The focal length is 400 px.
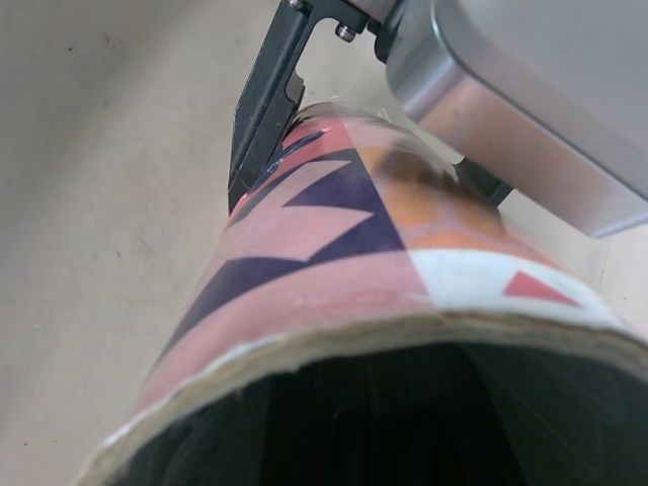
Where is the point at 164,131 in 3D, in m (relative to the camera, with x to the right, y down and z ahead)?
(-0.066, -0.046, 0.163)

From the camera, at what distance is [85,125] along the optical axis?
152 millimetres

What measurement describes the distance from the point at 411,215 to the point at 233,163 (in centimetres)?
8.1

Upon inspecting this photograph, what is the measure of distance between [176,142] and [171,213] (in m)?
0.030

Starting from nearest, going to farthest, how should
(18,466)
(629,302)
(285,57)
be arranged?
(285,57)
(18,466)
(629,302)

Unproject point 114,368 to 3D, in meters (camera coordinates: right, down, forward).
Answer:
(-0.080, 0.047, 0.150)

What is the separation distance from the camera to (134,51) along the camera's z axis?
0.160 metres

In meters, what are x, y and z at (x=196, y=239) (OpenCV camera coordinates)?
(-0.053, -0.002, 0.164)

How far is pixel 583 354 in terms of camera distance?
0.144 ft

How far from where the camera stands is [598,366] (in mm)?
51

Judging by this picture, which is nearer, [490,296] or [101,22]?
[490,296]

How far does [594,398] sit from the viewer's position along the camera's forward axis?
53 mm

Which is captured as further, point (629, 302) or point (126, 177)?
point (629, 302)

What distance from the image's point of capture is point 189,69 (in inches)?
6.60

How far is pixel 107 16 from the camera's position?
6.20 inches

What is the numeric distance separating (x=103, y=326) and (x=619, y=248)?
0.307 m

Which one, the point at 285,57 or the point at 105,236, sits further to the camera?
the point at 105,236

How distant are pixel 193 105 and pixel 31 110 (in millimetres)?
58

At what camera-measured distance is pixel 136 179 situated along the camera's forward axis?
157mm

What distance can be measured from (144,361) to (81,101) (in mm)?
104

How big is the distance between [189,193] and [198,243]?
21 millimetres

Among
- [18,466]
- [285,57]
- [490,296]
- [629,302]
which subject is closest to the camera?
[490,296]

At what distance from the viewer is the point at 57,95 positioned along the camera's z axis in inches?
5.88
